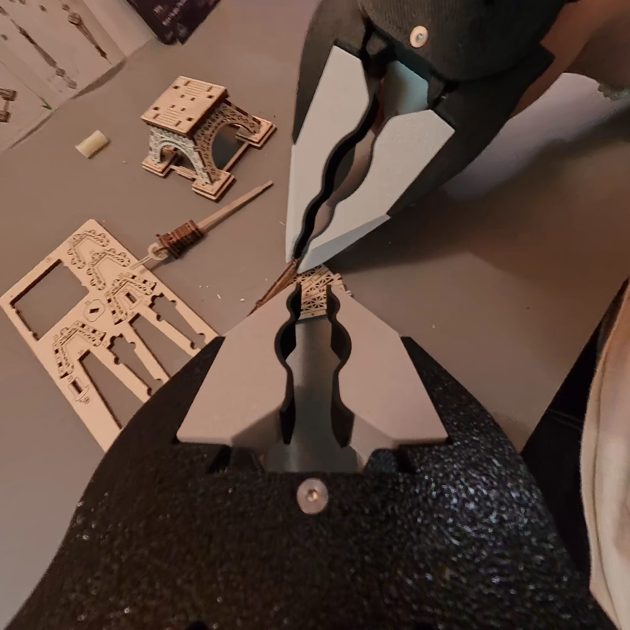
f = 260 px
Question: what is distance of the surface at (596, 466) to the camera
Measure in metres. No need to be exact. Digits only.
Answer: 0.16

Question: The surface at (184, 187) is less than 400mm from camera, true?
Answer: Yes.

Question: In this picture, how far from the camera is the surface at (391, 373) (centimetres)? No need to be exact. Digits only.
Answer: 8

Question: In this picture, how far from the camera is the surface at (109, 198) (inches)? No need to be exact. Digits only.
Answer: 9

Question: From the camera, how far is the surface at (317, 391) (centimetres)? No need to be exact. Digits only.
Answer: 15

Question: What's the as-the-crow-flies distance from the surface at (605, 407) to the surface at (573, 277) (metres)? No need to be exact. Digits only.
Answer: 0.08

